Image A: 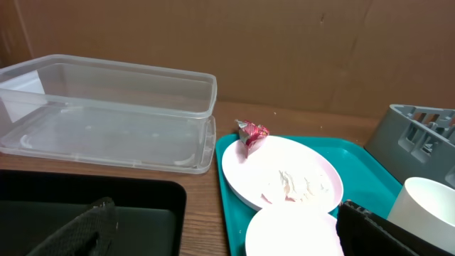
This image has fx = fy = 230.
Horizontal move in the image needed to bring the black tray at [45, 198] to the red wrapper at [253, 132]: right.
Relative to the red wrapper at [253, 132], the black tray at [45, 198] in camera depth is closer.
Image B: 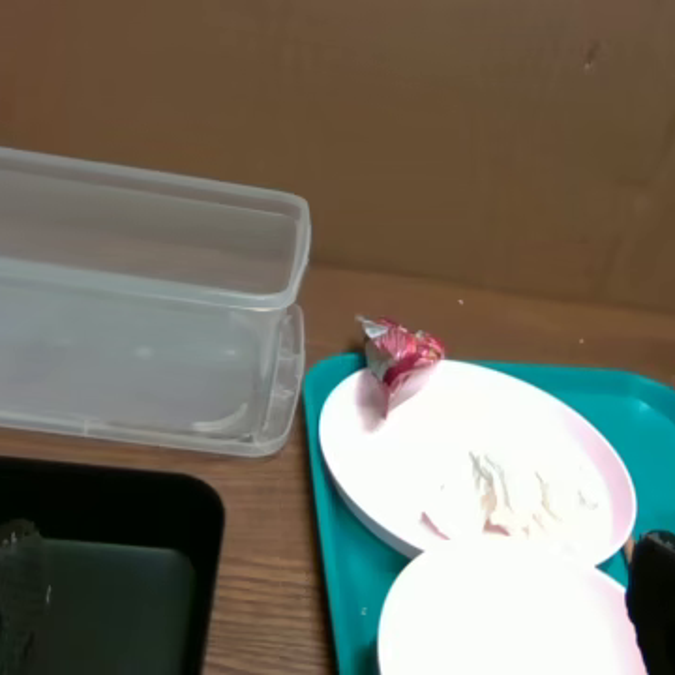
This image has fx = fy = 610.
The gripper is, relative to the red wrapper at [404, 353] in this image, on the left.
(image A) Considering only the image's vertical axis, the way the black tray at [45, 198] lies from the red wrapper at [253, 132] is down.
